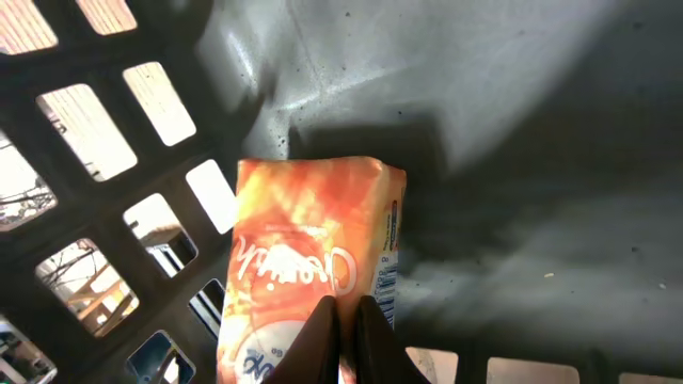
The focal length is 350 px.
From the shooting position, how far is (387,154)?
114mm

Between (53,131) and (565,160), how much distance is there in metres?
0.135

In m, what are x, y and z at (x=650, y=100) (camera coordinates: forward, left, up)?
(0.079, -0.070, 0.021)

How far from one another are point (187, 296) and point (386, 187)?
2.96 inches

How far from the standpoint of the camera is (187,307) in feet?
0.372

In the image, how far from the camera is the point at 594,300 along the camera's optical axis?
0.108 metres

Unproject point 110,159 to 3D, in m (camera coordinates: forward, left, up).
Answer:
(0.099, 0.067, 0.009)

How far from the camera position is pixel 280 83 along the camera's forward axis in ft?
0.382

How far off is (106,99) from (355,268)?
8.5cm

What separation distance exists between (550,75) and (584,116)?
0.046ft

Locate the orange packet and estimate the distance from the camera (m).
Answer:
[310,245], 0.093 m

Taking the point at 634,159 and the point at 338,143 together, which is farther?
the point at 338,143

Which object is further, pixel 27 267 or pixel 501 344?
pixel 501 344

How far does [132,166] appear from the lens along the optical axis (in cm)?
10.3

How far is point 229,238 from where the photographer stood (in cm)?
12.8

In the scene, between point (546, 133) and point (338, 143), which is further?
point (338, 143)

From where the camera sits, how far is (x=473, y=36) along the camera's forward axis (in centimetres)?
8.6

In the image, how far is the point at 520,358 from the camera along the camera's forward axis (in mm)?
113
